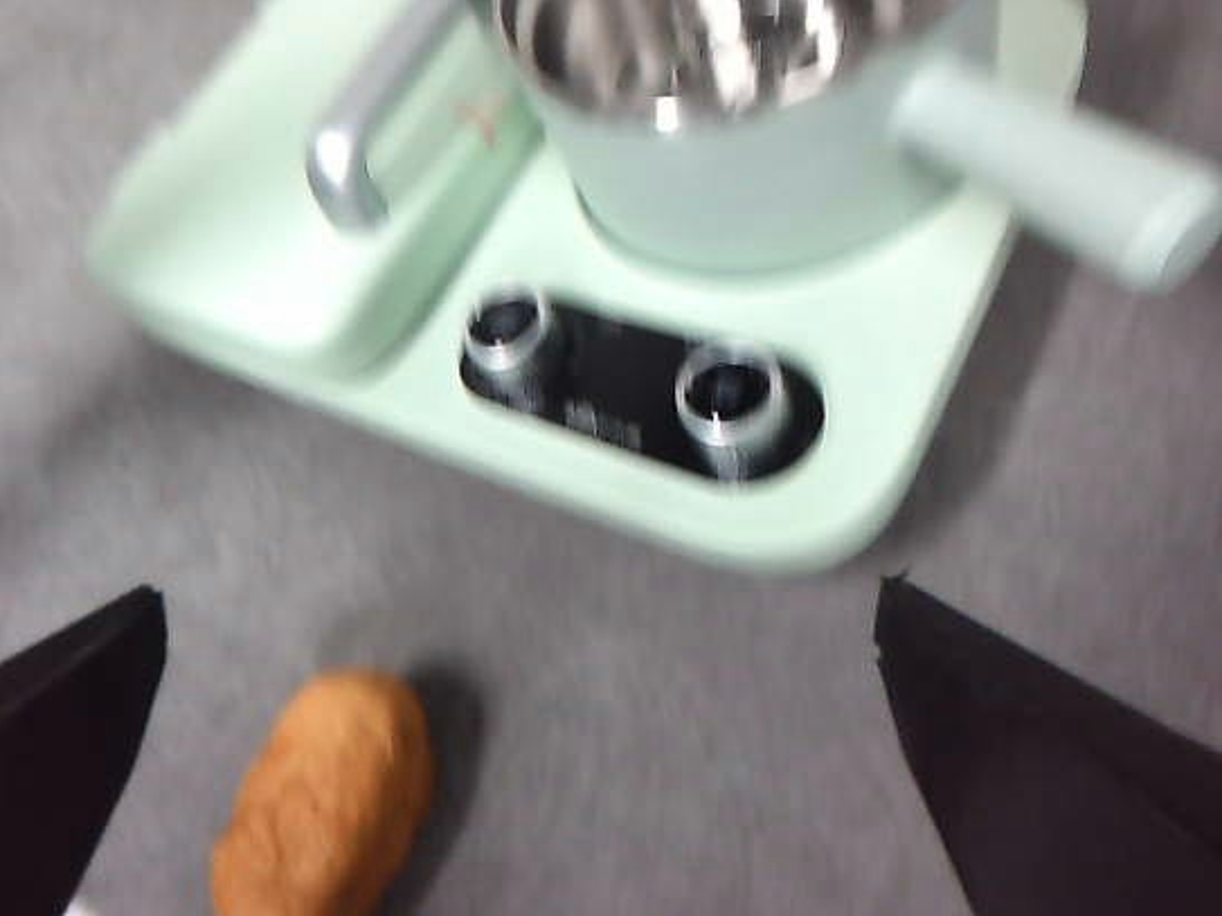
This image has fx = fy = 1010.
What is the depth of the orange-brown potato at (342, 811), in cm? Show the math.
Real size ~ 5.8 cm
Opposite edges: (248, 772), (410, 840)
Size in pixels = sqrt((410 - 248)**2 + (840 - 772)**2) = 176 px
Distance from the camera = focal length * real size / size in pixels = 1010 * 5.8 / 176 = 33.3 cm
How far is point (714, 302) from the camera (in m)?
0.349
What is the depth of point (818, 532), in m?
0.295
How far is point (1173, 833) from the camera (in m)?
0.073
